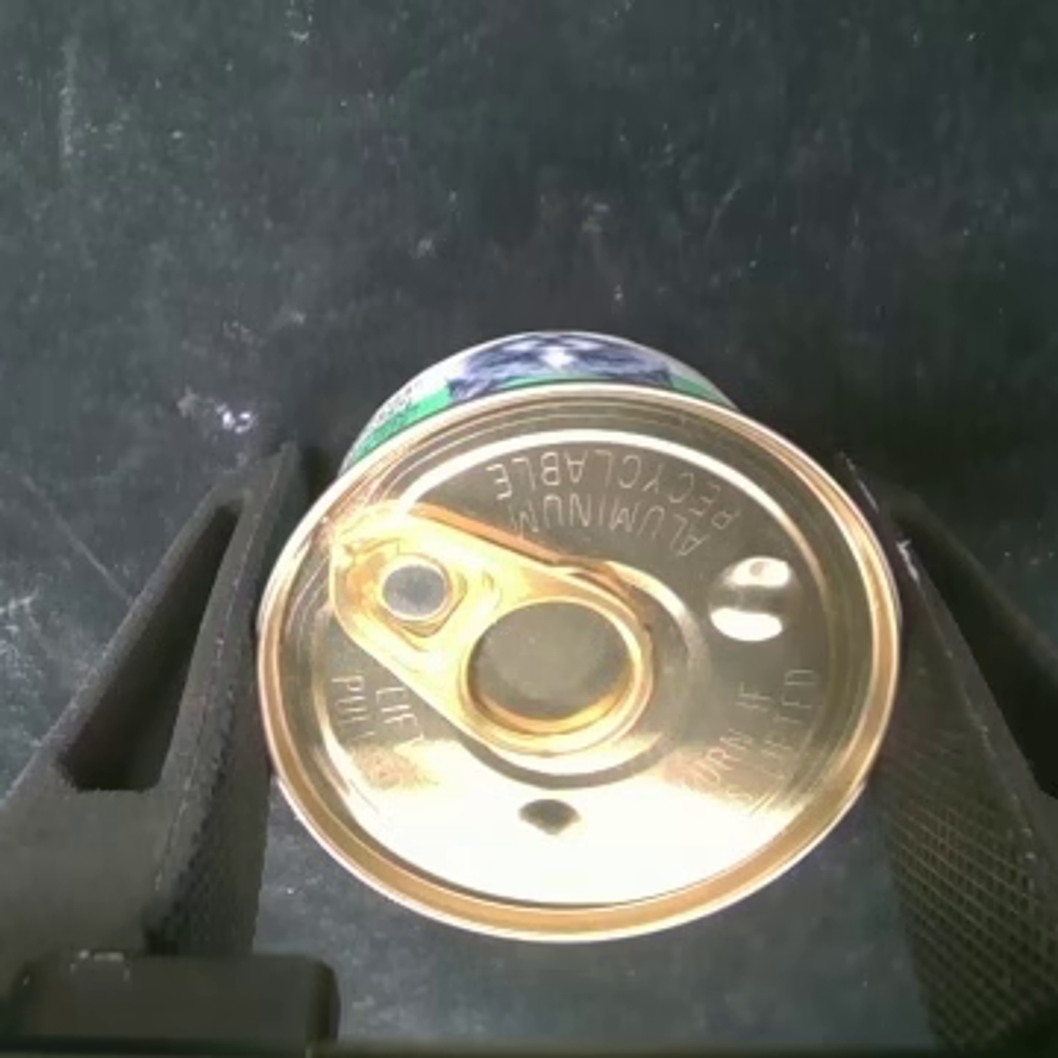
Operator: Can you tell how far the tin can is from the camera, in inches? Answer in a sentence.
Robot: The range from the camera to the tin can is 4.0 inches.
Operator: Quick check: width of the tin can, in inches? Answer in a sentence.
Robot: A grasp on the tin can requires a jaw opening of about 2.7 inches.
